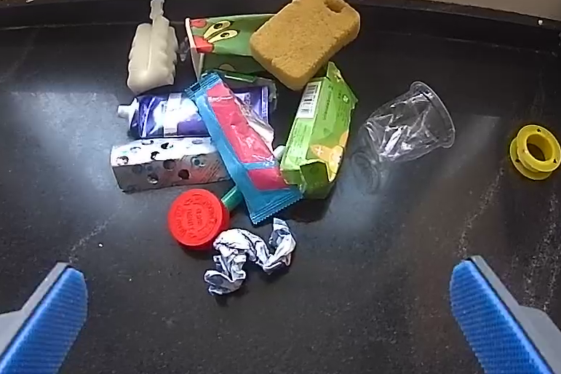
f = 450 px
Which direction, right or left, in the image should the red lid at (199, 219) be carried to place it onto the yellow tape roll at (533, 151)?
[1] left
[2] right
2
Pushing the white bottle at (149, 49) away from the yellow tape roll at (533, 151): right or left, camera view?
[1] right
[2] left
2
If a divider were set up midway between the crumpled foil ball at (247, 253) and the white bottle at (149, 49), which compartment would the white bottle at (149, 49) end up in, from the camera's view: left or right?
[1] left
[2] right
1
Between the claim that the yellow sponge at (305, 37) is further left than the red lid at (199, 219) and the claim that the red lid at (199, 219) is further left than the yellow sponge at (305, 37), which is mistaken, the second claim or the first claim?
[1] the first claim
[2] the second claim
1
Treating the picture as a map oriented with south at the top, which is further south: the white bottle at (149, 49) or the yellow tape roll at (533, 151)?
[1] the yellow tape roll
[2] the white bottle
2
A point further along the ray from the green pack at (320, 129) past the purple pouch at (166, 111) lies on which side of the purple pouch at (166, 111), right or left?
[1] left
[2] right
1
